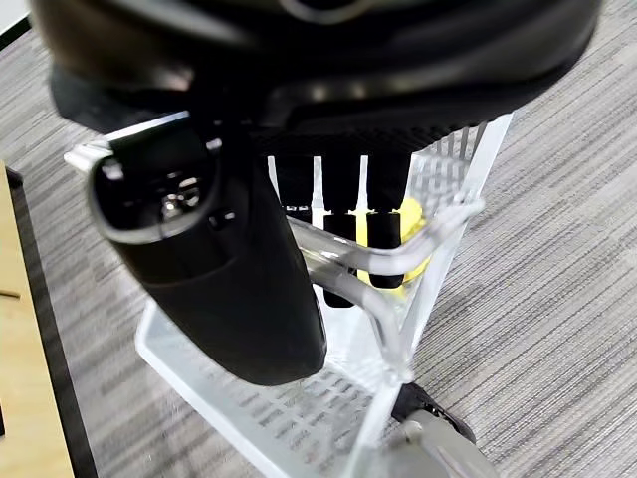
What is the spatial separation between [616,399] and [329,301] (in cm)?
63.8

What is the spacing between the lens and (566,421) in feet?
1.610

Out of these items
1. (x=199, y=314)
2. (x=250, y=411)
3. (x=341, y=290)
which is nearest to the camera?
(x=199, y=314)

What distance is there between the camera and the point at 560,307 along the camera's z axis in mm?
547

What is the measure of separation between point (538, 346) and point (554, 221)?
250 millimetres

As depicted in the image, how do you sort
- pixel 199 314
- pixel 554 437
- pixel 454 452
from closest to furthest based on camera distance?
pixel 199 314 → pixel 454 452 → pixel 554 437

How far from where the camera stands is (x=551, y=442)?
48.6 centimetres

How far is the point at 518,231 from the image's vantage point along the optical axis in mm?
608

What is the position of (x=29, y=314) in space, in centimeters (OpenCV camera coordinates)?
(-72.2, 16.2, 75.0)

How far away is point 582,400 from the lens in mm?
495

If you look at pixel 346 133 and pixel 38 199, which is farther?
pixel 38 199

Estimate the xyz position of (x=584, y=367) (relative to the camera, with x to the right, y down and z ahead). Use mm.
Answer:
(456, 202, 510)

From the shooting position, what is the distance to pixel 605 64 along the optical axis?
2.291 ft

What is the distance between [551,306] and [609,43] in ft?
2.280

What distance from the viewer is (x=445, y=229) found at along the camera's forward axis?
0.173 m

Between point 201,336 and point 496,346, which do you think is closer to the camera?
point 201,336

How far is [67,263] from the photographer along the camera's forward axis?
0.819 metres

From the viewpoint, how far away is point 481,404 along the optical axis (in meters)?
0.523

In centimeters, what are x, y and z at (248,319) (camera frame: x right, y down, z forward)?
(-1.6, 1.6, 7.0)

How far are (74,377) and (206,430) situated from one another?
0.361m

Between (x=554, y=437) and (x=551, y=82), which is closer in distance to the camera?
(x=551, y=82)

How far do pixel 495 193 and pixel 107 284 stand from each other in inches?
37.26

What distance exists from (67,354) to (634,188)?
4.244 feet
